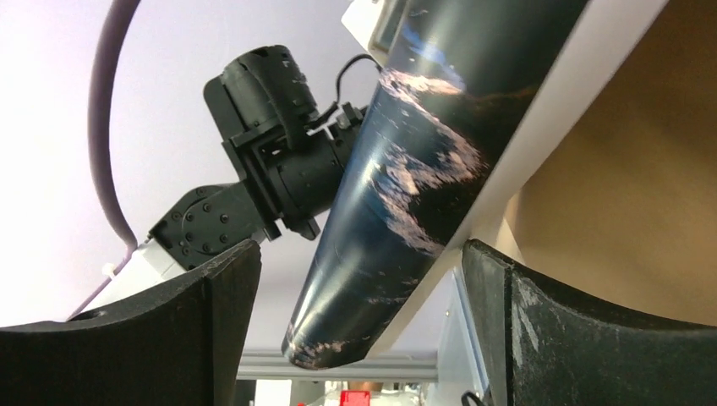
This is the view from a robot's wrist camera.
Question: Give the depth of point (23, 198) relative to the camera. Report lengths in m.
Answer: 0.485

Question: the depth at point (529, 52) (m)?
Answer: 0.093

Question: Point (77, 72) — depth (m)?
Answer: 0.386

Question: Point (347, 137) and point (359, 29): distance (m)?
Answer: 0.073

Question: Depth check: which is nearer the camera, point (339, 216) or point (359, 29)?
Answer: point (339, 216)

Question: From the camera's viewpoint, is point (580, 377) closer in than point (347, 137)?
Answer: Yep.

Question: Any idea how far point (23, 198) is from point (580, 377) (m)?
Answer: 0.651

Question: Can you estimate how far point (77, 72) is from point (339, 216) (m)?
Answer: 0.413

